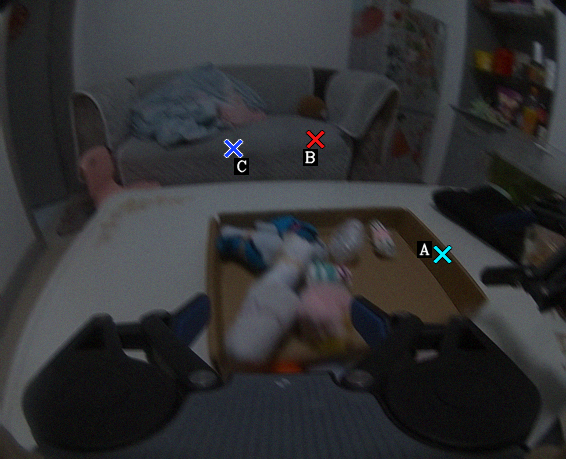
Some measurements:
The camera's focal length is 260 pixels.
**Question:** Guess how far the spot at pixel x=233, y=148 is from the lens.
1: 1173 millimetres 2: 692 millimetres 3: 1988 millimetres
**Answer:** 1

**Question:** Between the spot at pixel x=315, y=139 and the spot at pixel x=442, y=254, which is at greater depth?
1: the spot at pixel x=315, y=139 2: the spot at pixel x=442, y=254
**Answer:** 1

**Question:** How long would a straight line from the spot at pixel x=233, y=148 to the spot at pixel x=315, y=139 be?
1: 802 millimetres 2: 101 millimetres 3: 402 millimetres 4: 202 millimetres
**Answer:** 3

